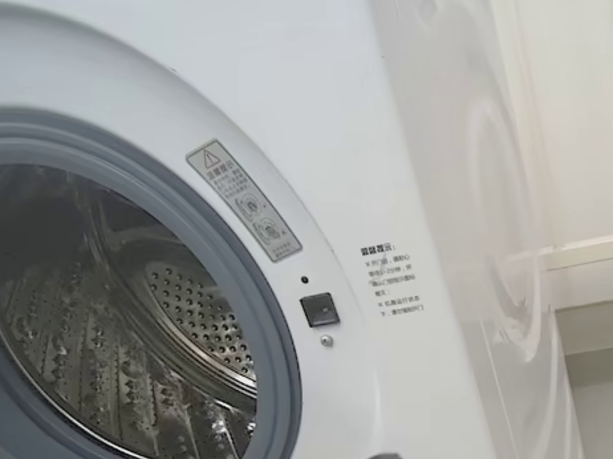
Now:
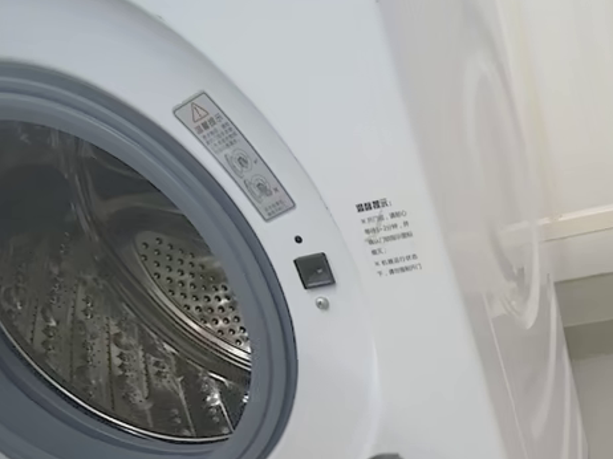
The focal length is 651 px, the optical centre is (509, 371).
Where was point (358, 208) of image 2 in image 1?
[363, 252]
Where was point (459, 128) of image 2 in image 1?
[461, 170]
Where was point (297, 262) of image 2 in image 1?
[303, 301]
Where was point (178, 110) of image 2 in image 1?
[191, 157]
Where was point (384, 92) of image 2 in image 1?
[387, 141]
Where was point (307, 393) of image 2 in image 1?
[311, 426]
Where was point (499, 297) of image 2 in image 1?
[498, 327]
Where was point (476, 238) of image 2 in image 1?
[477, 276]
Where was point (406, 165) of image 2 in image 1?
[408, 210]
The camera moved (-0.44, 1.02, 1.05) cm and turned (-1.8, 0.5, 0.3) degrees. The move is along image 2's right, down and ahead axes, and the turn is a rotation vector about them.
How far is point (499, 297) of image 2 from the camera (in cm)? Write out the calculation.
Match in image 1: (498, 327)
Lens distortion: small
Without the rotation = (498, 327) rotated by (1.8, -0.5, -0.3) degrees = (492, 306)
Shift in y = 306 - 297 = 9 px, too small to triangulate
Depth ~ 49.2 cm
